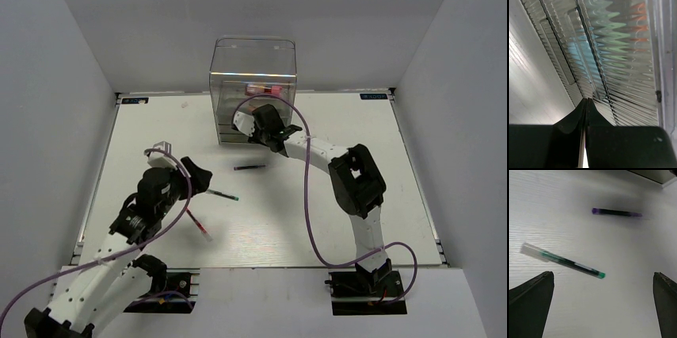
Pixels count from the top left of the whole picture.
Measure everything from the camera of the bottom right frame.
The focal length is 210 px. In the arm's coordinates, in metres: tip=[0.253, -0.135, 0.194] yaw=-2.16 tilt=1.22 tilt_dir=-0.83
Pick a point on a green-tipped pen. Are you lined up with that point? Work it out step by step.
Green-tipped pen: pixel (561, 261)
Where the gripper would land, going straight down: (538, 292)
Offset right in the picture ≈ 0.030 m
Offset up in the picture ≈ 0.049 m
Picture right, in the arm's axes = (cos(yaw), sin(yaw)) = (cos(-2.16), sin(-2.16)) = (-0.556, -0.831)
Picture up, in the arm's axes = (-sin(yaw), cos(yaw)) = (0.831, -0.556)
Move = offset right · picture right + offset up · picture up = 0.030 · (-0.556, -0.831) + 0.049 · (0.831, -0.556) = (0.024, -0.052) m
Target = tip + move = (0.253, -0.135) + (0.024, -0.052) = (0.277, -0.187) m
Distance to move = √(0.024² + (-0.052)²) = 0.057 m
Lined up (within 0.02 m)? 0.057 ≥ 0.02, so no
